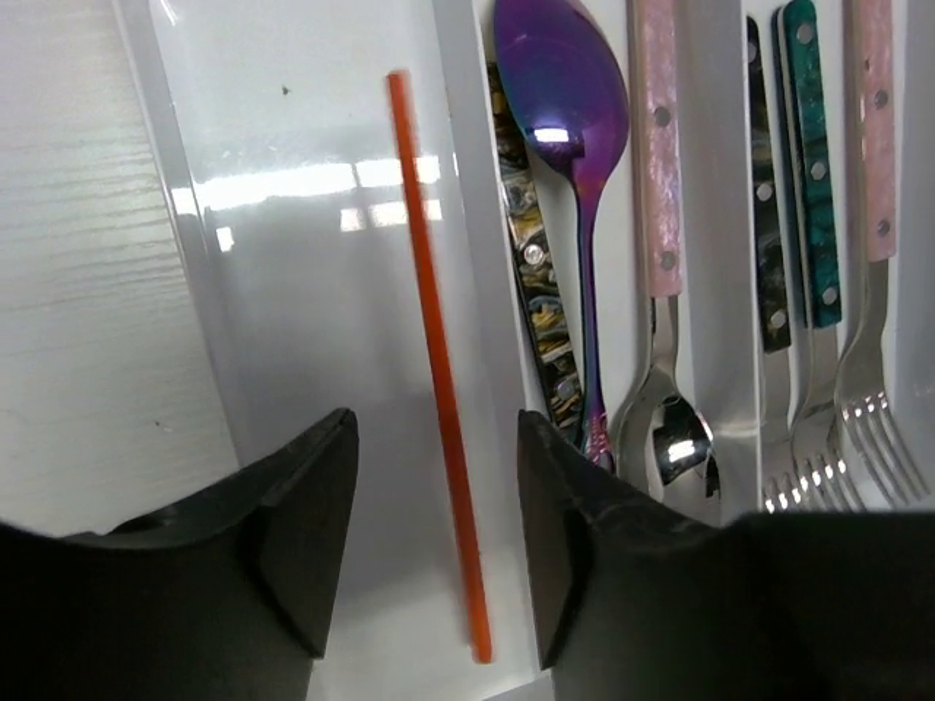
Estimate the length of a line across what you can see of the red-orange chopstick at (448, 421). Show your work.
Actual size ≈ 20.3 cm
Endpoints: (396, 71), (485, 662)
Size in pixels = sqrt((485 - 396)^2 + (662 - 71)^2) = 598 px
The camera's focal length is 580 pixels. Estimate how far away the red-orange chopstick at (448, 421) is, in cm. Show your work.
Distance from the camera = focal length * actual size / size in pixels = 580 * 20.3 / 598 = 19.7 cm
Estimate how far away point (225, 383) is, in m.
0.17
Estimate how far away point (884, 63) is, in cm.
20.4
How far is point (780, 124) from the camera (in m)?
0.20
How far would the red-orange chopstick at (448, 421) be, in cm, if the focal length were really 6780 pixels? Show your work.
Distance from the camera = focal length * actual size / size in pixels = 6780 * 20.3 / 598 = 230.2 cm
